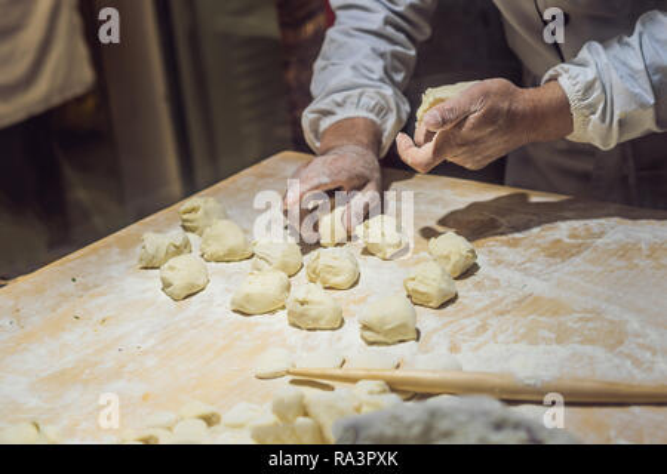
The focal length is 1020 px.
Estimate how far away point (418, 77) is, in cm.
116.0
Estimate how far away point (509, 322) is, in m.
0.812
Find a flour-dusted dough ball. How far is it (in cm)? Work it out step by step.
Pixel: (261, 292)
Edges: (231, 307), (288, 279)
Apparent size = sqrt((288 - 231)**2 + (307 - 279)**2) = 64 px
Actual size ~ 5.2 cm
Depth = focal length * actual size / apparent size = 1020 * 5.2 / 64 = 82.9 cm
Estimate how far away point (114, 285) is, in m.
0.905
